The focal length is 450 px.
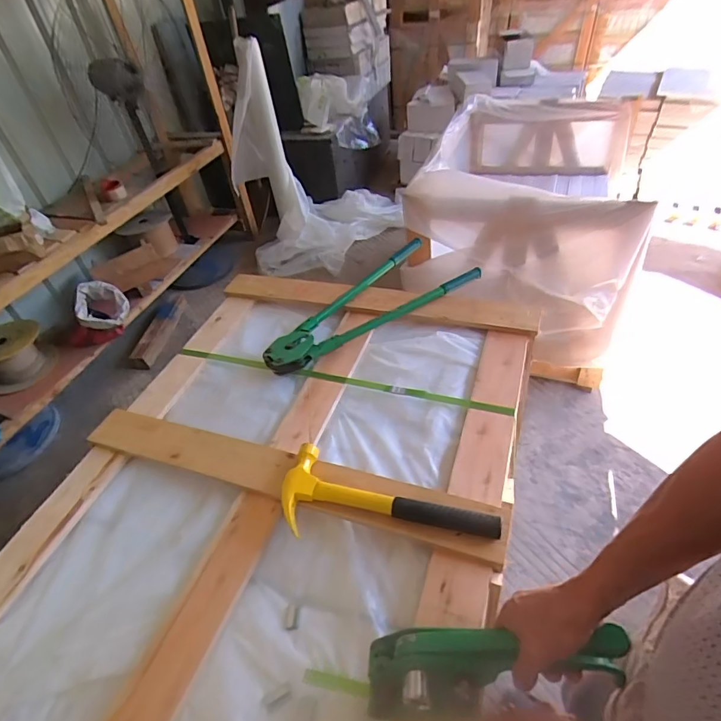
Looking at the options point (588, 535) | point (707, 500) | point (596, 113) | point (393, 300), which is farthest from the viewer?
point (596, 113)

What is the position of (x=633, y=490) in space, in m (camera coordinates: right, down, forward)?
(0.948, 0.452, 1.579)

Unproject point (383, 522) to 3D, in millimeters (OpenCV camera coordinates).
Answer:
(33, 233, 653)

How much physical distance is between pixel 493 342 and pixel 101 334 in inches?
73.65

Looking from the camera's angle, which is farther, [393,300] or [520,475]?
[520,475]

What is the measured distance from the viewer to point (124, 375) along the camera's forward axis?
2.240m

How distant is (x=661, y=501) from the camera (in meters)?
0.443

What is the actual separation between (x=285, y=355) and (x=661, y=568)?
2.249ft

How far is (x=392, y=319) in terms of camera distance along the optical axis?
0.998m

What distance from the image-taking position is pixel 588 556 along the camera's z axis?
1.306 m

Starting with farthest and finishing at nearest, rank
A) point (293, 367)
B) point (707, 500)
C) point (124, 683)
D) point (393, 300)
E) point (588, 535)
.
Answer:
point (588, 535) → point (393, 300) → point (293, 367) → point (124, 683) → point (707, 500)

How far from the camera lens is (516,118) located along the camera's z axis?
2.274 metres

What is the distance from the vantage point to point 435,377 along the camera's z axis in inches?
35.18

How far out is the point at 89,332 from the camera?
2.044m

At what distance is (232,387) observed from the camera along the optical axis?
0.962 m

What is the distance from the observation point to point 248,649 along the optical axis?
589mm

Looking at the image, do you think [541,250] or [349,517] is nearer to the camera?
[349,517]

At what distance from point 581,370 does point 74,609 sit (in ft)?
5.778

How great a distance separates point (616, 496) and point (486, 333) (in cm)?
101.8

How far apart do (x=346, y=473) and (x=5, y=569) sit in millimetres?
543

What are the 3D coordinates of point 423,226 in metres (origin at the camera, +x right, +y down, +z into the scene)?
(0.235, -0.497, 1.688)

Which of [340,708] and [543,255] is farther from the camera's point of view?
[543,255]

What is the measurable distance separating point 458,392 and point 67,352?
2.021 metres
